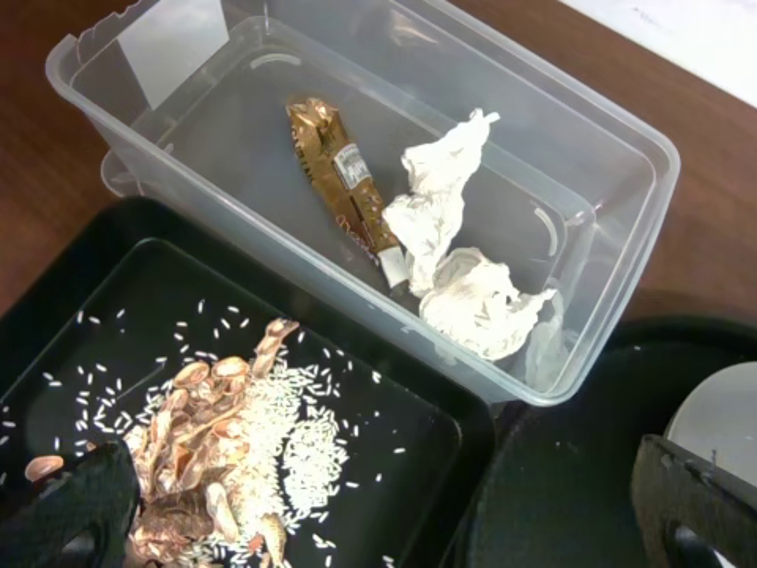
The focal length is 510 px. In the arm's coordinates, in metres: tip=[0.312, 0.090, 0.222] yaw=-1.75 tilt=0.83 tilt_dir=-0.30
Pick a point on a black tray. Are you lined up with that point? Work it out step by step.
Black tray: pixel (144, 267)
Where the gripper would land if lowered straight down: (334, 476)
Gap right in the picture ≈ -0.130 m
Gap up in the picture ≈ 0.126 m
Picture right, in the arm's axes = (cos(yaw), sin(yaw)) = (cos(-1.75), sin(-1.75)) = (-0.178, -0.984)
Picture up, in the arm's axes = (-sin(yaw), cos(yaw)) = (0.984, -0.178)
Move = gap right × picture right + gap up × picture up = -0.130 × (-0.178, -0.984) + 0.126 × (0.984, -0.178) = (0.147, 0.105) m
New position = tip + move = (0.312, 0.090) + (0.147, 0.105) = (0.459, 0.195) m
Length of the move = √(0.147² + 0.105²) = 0.181 m
Lined up (within 0.02 m)? 0.181 ≥ 0.02, so no
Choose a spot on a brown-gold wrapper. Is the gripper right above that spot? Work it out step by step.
Brown-gold wrapper: pixel (333, 164)
Where the gripper would land if lowered straight down: (334, 476)
Gap right in the picture ≈ -0.010 m
Gap up in the picture ≈ 0.203 m
Picture right, in the arm's axes = (cos(yaw), sin(yaw)) = (cos(-1.75), sin(-1.75)) = (-0.178, -0.984)
Picture up, in the arm's axes = (-sin(yaw), cos(yaw)) = (0.984, -0.178)
Move = gap right × picture right + gap up × picture up = -0.010 × (-0.178, -0.984) + 0.203 × (0.984, -0.178) = (0.202, -0.026) m
New position = tip + move = (0.312, 0.090) + (0.202, -0.026) = (0.514, 0.064) m
Length of the move = √(0.202² + (-0.026)²) = 0.204 m
Lined up (within 0.02 m)? 0.204 ≥ 0.02, so no
